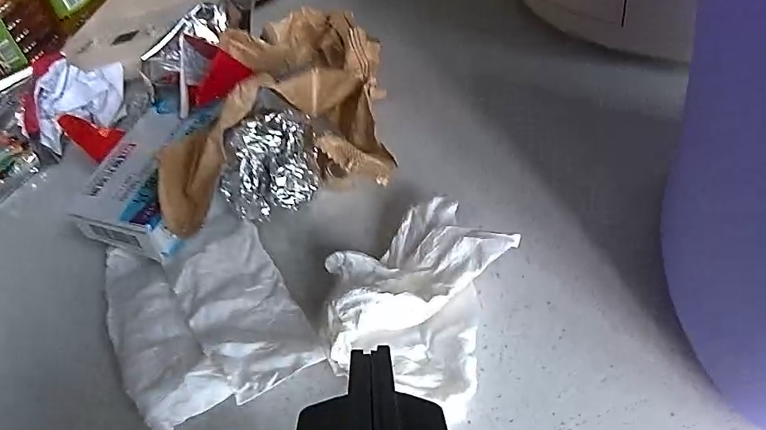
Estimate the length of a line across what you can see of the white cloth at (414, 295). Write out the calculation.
Actual size ≈ 5.9 cm
Endpoints: (328, 257), (477, 323)
Size in the image = √((477 − 328)² + (323 − 257)²) = 163 px
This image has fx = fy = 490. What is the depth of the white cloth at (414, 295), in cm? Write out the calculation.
Depth = focal length × actual size ÷ size in the image = 490 × 5.9 ÷ 163 = 17.7 cm
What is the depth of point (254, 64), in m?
0.245
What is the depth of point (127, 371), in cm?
17.4
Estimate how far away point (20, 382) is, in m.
0.193
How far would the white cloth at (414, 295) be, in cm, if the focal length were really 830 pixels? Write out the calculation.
Depth = focal length × actual size ÷ size in the image = 830 × 5.9 ÷ 163 = 30.0 cm
